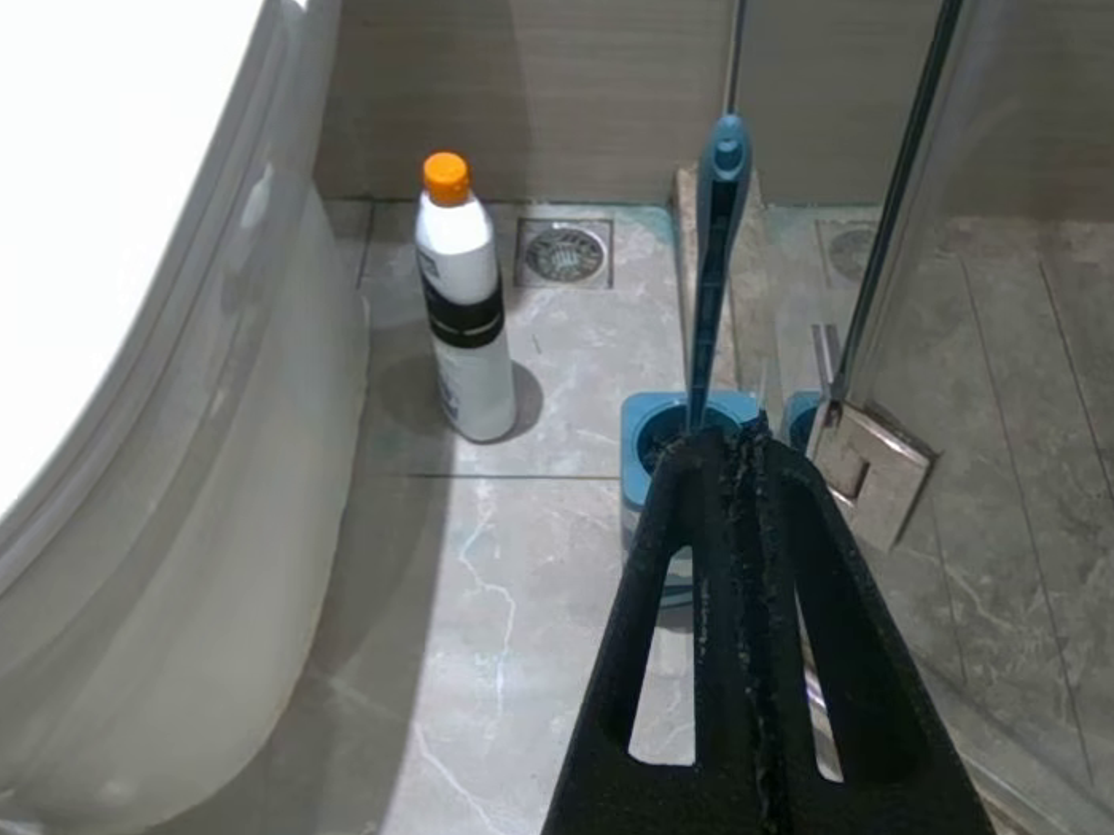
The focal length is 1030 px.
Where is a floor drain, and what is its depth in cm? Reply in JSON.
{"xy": [560, 252], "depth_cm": 108.4}
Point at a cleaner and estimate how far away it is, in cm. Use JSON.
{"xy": [455, 231], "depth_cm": 75.6}
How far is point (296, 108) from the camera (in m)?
0.584
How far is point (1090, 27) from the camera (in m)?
0.342
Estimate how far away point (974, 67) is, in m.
0.373
